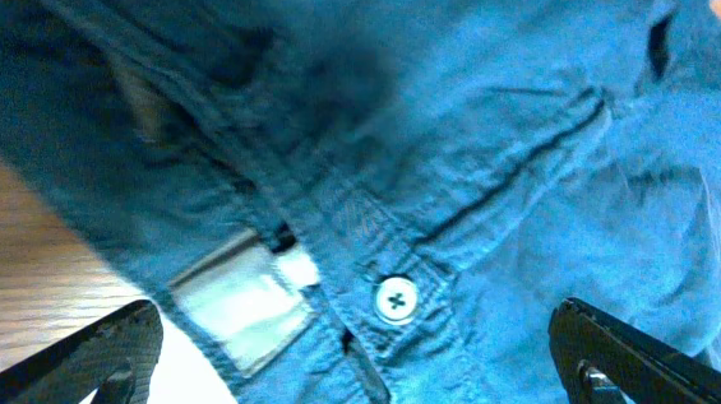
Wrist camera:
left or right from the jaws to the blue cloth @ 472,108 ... right
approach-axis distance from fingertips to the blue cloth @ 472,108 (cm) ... 11.3
